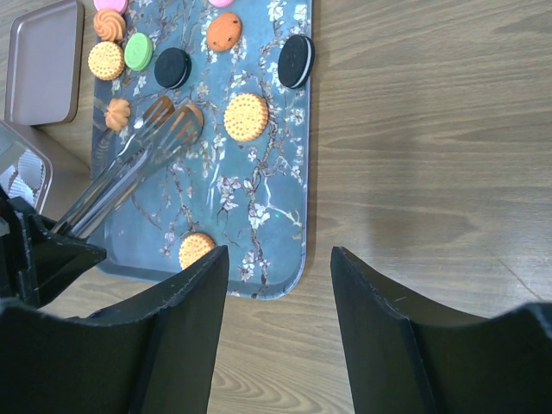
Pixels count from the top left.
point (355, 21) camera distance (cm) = 31
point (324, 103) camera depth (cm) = 32
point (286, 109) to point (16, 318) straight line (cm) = 31
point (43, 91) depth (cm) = 53
